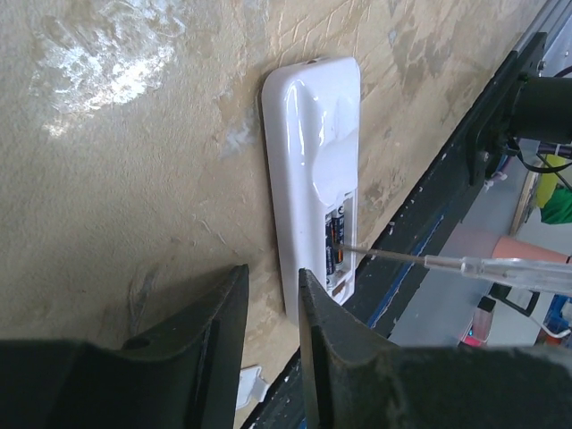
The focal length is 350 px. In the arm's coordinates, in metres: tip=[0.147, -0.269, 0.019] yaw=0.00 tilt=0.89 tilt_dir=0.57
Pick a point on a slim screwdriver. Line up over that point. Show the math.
Slim screwdriver: at (483, 265)
Spot straight below the gripper: (252, 264)
Error right in the picture ≈ 0.058 m
Error up in the picture ≈ 0.007 m
Picture right, in the arm's axes = (cos(yaw), sin(yaw)) = (cos(0.00), sin(0.00)) = (1.000, 0.000)
Picture up, in the arm's axes = (-sin(yaw), cos(yaw)) = (0.000, 1.000)
Move = error right * picture right + error up * picture up = 0.058 * (1.000, 0.000) + 0.007 * (0.000, 1.000) = (0.058, 0.007) m
Target = tip + move = (0.147, -0.269) + (0.058, 0.007) = (0.205, -0.262) m
Length of the move = sqrt(0.058^2 + 0.007^2) = 0.058 m
Lined up already (within 0.02 m)? 0.058 >= 0.02, so no
